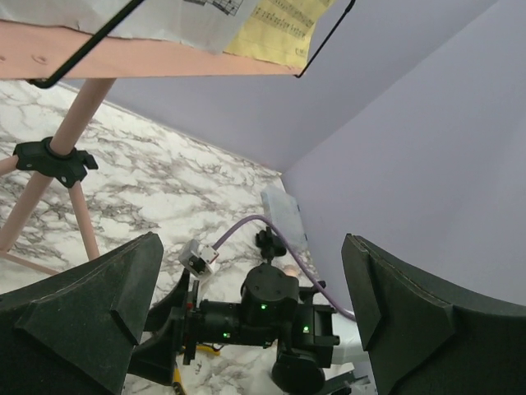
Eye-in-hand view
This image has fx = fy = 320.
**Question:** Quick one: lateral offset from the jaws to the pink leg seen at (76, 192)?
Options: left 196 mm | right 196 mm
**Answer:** left 196 mm

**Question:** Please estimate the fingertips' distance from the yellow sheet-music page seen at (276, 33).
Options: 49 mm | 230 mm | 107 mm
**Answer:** 230 mm

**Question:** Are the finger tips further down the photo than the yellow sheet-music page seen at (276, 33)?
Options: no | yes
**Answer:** yes

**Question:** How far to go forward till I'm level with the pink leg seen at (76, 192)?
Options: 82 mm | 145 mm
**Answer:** 145 mm

